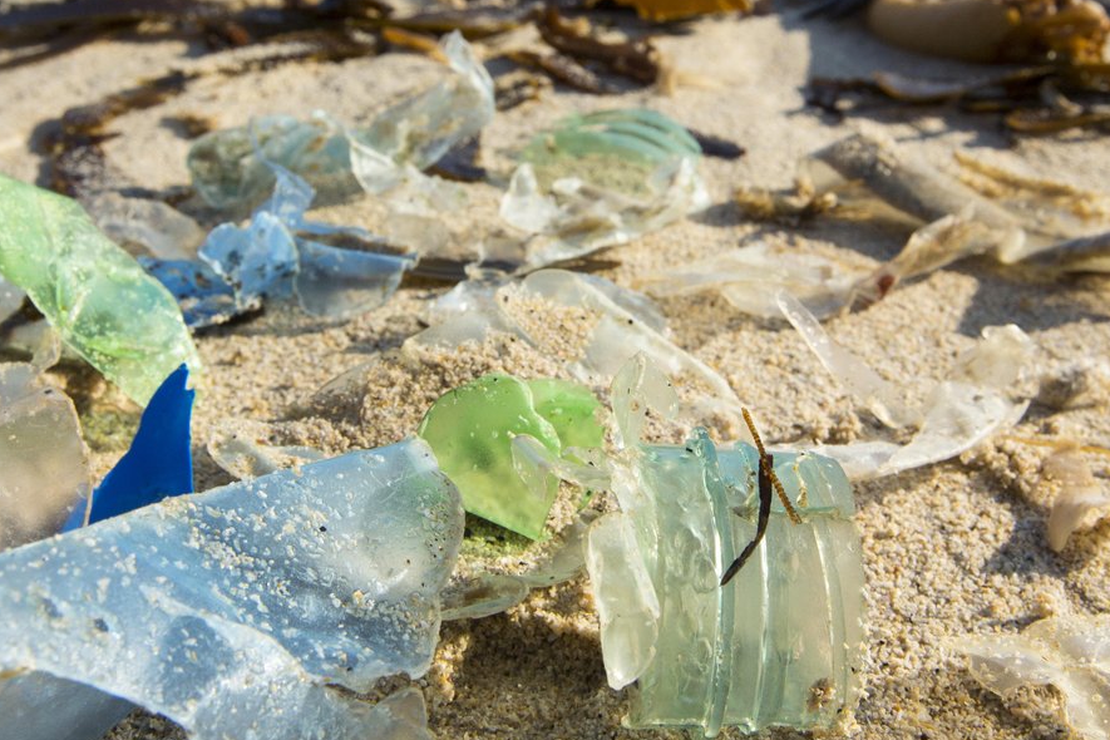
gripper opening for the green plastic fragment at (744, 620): 4.5 cm
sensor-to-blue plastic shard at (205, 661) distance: 21.2 cm
